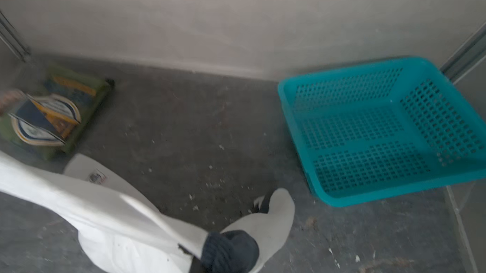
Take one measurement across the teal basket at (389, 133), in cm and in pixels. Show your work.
Actual size ≈ 36.4 cm
Opposite edges: (295, 146), (474, 110)
Apparent size = √((474 − 295)² + (146 − 110)²) = 183 px
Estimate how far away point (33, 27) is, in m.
0.684
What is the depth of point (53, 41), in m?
0.713
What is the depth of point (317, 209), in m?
0.486
